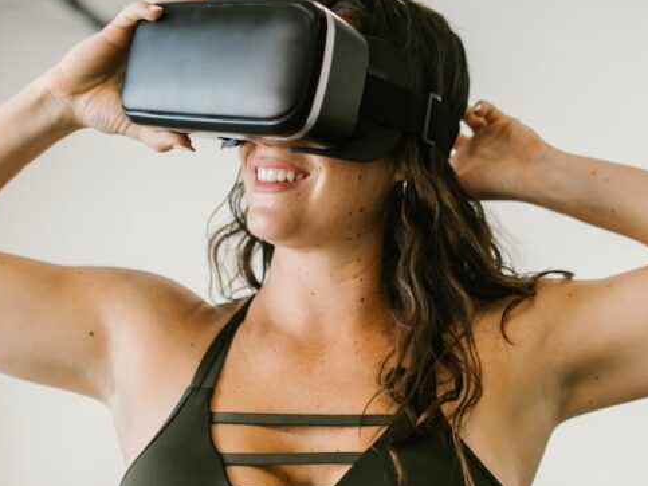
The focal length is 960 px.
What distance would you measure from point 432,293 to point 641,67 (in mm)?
3629

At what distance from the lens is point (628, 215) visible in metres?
1.19

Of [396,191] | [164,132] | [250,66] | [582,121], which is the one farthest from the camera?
[582,121]

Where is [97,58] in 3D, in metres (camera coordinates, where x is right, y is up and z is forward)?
(-0.25, 0.21, 1.08)

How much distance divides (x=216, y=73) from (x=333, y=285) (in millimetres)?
446

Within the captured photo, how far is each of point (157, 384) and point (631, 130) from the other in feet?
12.2

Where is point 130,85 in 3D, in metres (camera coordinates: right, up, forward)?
(-0.19, 0.15, 0.94)

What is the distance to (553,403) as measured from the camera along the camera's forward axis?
120 centimetres

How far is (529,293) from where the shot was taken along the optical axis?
1.21 meters

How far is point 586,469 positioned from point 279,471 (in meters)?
3.65

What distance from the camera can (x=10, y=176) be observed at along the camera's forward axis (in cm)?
118

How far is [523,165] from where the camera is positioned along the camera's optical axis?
125 cm

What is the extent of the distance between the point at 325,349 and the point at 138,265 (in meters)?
3.52

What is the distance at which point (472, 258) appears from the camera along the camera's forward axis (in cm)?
124

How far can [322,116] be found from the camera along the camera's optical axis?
880 millimetres

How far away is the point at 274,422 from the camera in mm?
1123

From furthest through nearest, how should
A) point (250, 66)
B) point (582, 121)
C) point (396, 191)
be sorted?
point (582, 121) > point (396, 191) > point (250, 66)

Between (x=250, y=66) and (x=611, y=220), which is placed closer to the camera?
(x=250, y=66)

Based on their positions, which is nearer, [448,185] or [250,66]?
[250,66]

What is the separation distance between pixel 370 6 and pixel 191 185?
142 inches

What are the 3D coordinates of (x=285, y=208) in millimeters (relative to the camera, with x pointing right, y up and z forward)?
(-45, 40, 1116)

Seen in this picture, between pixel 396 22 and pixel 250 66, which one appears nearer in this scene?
pixel 250 66

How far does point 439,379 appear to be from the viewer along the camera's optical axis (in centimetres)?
113
